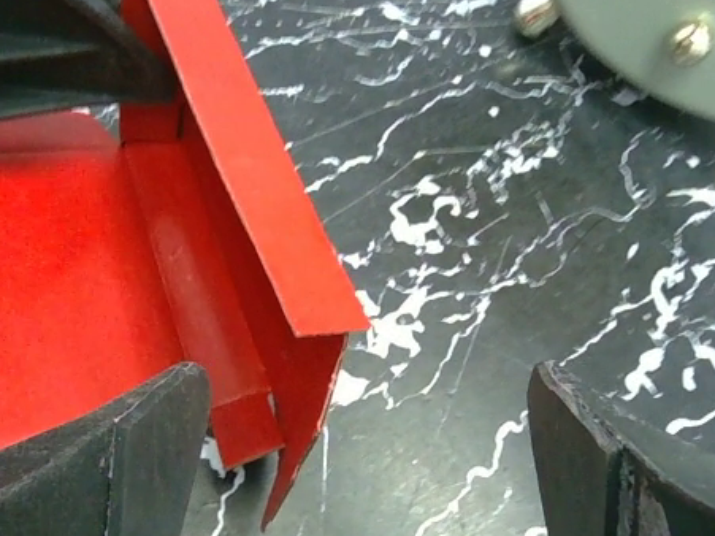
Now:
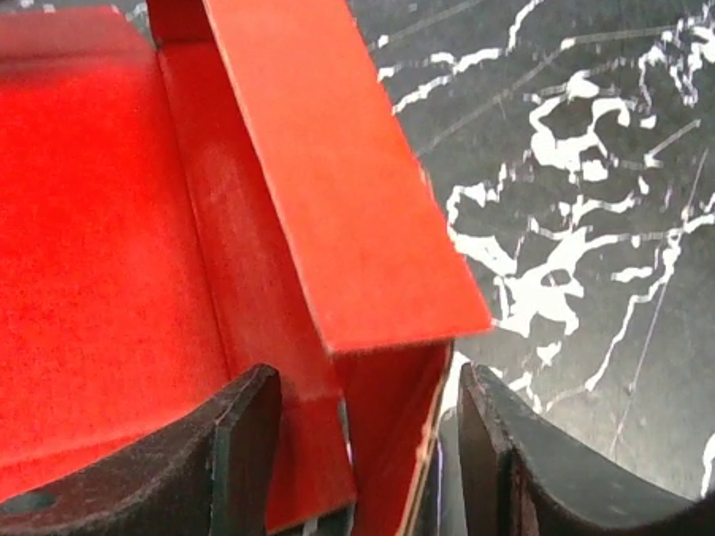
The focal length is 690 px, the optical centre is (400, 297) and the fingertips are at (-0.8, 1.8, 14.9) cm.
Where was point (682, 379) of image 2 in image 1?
[486, 388]
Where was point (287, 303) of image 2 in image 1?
[226, 333]
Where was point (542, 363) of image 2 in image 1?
[394, 376]
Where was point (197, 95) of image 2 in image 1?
[155, 182]
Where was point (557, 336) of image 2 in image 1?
[405, 358]
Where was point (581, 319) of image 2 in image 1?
[421, 347]
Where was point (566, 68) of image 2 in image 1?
[417, 173]
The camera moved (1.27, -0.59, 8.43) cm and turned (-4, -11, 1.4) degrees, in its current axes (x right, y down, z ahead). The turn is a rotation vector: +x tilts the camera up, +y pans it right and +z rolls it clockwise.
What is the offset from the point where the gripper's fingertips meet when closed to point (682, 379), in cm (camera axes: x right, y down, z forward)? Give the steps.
In image 1: (486, 388)
Lens distortion: small
Corrected for the turn = (486, 388) rotated by (4, 11, -1.4) degrees = (626, 338)
Shift in x = 626 - 682 = -56 px
Pixels from centre = 626 - 400 = 226 px
Depth = (focal length × move right - pixels from centre × move ahead) / shift = (690 × 1.27 - 226 × 8.43) / (-56) = (876.3 - 1905.18) / (-56) = -1028.88 / (-56) = 18.4 cm
Right of the camera = (x - centre x) × depth / focal length = (682 - 400) × 18.4 / 690 = 7.5 cm
Down from the camera = (y - centre y) × depth / focal length = (379 - 297) × 18.4 / 690 = 2.2 cm
Offset = (right, down, depth) - fingertips = (7.5, 2.2, 18.4) - (-0.8, 1.8, 14.9) = (8.3, 0.4, 3.5) cm
Between the fingers? no
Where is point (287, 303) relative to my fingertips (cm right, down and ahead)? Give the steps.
In image 1: (226, 333)
Lens distortion: small
Corrected for the turn = (226, 333) rotated by (4, 11, -1.4) degrees = (362, 287)
Shift in x = 362 - 287 = 75 px
Pixels from centre = 362 - 400 = -38 px
Depth = (focal length × move right - pixels from centre × move ahead) / shift = (690 × 1.27 - (-38) × 8.43) / 75 = (876.3 - (-320.34)) / 75 = 1196.64 / 75 = 16.0 cm
Right of the camera = (x - centre x) × depth / focal length = (287 - 400) × 16.0 / 690 = -2.6 cm
Down from the camera = (y - centre y) × depth / focal length = (303 - 297) × 16.0 / 690 = 0.1 cm
Offset = (right, down, depth) - fingertips = (-2.6, 0.1, 16.0) - (-0.8, 1.8, 14.9) = (-1.8, -1.7, 1.1) cm
Between the fingers? no
